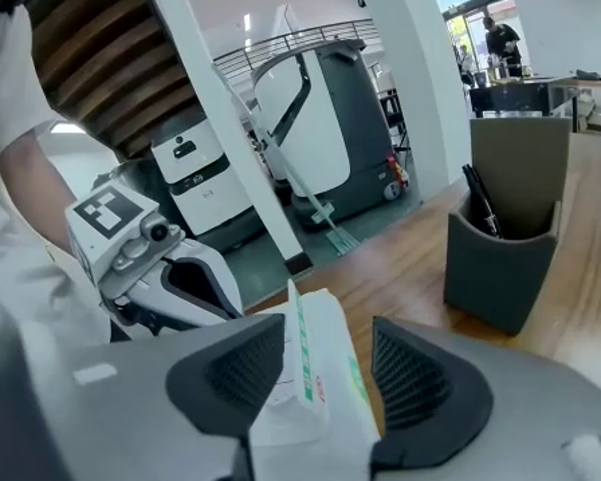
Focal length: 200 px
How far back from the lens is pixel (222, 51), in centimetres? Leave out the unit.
384.6

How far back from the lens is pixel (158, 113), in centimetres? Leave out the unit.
169.6

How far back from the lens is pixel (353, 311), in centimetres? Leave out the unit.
22.3

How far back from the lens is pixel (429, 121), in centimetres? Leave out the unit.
67.7

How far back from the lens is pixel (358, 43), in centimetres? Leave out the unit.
79.2

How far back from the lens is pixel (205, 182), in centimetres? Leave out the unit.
137.0

